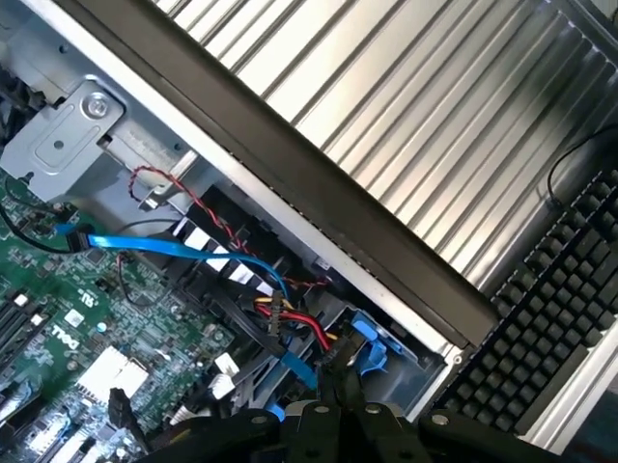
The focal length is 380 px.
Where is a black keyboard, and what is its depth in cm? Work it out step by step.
Location: (556, 304)
Endpoints: (511, 276), (596, 344)
Apparent span = sqrt((596 - 511)^2 + (344 - 276)^2) = 109 px
Real span: about 11.9 cm
Depth = focal length * real span / apparent span = 380 * 11.9 / 109 = 41.5 cm
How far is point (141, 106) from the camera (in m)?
0.269
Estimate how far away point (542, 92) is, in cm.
42.7
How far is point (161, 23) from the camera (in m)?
0.207
